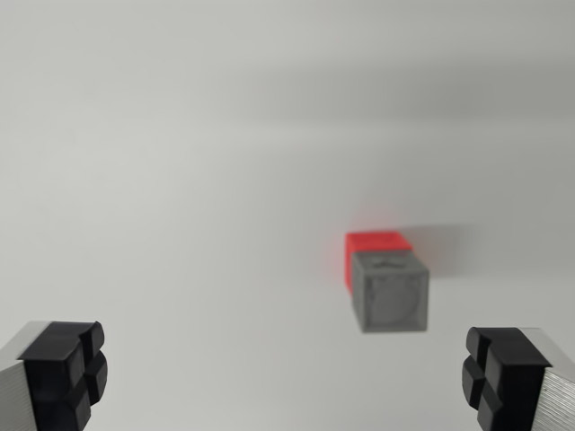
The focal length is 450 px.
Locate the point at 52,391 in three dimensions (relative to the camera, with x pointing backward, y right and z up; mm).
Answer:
(-89, -47, -34)

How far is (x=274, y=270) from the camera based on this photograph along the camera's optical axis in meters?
0.472

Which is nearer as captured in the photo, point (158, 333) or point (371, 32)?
point (371, 32)

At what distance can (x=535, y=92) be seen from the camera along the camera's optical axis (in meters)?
0.438

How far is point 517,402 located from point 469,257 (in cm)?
40.7

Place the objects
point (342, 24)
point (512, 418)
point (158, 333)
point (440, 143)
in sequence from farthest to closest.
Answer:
point (158, 333)
point (440, 143)
point (342, 24)
point (512, 418)

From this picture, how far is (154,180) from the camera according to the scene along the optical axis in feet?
1.464

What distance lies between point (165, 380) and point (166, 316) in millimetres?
75

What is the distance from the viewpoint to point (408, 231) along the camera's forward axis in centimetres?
46.6

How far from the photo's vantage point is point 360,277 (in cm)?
37.8

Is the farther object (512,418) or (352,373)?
(352,373)

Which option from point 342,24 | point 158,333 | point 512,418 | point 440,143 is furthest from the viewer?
point 158,333

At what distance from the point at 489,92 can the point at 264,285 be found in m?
0.291

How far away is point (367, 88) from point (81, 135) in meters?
0.275

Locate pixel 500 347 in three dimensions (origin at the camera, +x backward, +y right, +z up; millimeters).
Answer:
(-97, 43, -27)

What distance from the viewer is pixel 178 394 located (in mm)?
501

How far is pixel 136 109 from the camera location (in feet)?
1.411

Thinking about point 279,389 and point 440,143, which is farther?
point 279,389

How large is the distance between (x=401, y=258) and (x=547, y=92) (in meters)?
0.219

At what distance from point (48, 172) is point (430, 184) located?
0.374m

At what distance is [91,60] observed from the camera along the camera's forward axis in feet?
1.374

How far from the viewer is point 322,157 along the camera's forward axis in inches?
17.55

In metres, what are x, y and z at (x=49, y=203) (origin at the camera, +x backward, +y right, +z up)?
(-0.448, -0.239, 0.013)
